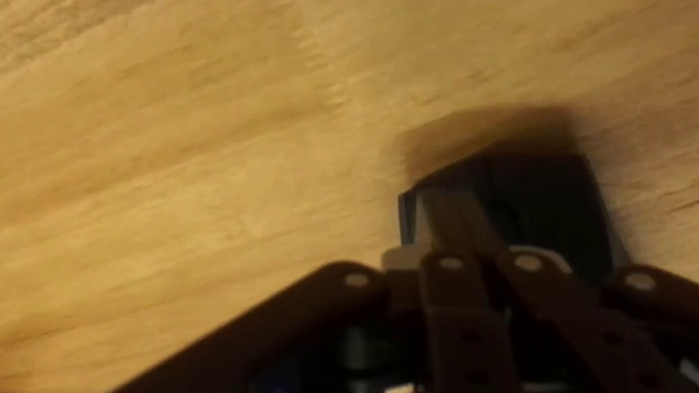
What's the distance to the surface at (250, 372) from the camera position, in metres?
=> The camera is 0.097 metres from the surface at (250, 372).
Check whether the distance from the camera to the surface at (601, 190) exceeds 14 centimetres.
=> Yes.
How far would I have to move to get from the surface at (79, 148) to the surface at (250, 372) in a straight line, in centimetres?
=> About 13.6 centimetres apart.
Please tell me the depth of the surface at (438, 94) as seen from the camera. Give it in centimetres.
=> 19.0 centimetres from the camera.
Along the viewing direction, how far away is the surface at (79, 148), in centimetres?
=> Approximately 20.7 centimetres.
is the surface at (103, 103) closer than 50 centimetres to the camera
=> Yes.
